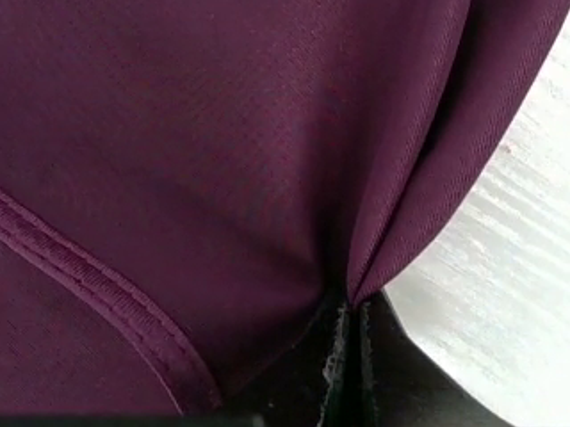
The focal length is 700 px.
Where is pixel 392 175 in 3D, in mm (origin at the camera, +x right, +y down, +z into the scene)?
(20, -7, 129)

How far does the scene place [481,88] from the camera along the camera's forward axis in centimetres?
12.8

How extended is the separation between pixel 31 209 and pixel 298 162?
0.052 m

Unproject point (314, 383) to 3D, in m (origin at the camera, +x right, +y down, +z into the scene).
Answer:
(0.004, 0.023, 0.094)

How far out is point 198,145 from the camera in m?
0.136

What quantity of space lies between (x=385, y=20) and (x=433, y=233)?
4.2 cm

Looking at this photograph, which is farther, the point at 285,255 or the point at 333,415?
the point at 285,255

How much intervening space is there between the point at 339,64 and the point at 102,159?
0.160 ft

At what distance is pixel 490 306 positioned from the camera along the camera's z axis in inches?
6.06

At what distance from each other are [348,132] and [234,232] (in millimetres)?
30

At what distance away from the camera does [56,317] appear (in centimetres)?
14.5

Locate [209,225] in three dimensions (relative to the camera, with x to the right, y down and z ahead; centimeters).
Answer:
(-1.4, 0.2, 13.9)

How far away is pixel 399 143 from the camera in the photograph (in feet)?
0.419

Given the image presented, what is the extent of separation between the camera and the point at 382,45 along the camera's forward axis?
0.423 ft

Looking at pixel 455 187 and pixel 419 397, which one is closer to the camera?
pixel 419 397

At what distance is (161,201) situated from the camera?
139 mm

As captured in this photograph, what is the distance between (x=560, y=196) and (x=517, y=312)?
2.8cm

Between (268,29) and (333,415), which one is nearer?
(333,415)

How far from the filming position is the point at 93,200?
0.140 metres

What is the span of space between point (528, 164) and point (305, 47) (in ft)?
0.179

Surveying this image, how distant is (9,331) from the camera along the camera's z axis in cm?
14.7
